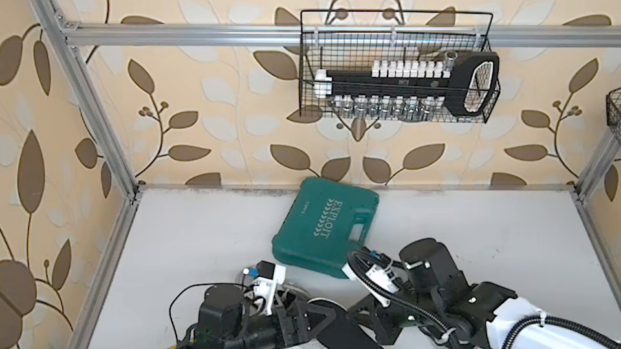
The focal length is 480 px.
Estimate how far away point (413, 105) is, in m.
0.887
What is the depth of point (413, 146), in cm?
116.7
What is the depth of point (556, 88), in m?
1.046
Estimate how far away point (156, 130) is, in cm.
113.4
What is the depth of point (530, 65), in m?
0.991
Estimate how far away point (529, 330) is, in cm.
55.5
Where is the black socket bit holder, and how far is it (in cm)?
(469, 85), 85.8 cm
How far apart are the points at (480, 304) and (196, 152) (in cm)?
82.5
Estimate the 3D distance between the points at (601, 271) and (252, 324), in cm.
80.5
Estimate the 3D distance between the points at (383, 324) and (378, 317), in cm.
1.6
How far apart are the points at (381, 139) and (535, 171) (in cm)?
41.9
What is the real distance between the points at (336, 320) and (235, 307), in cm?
18.2
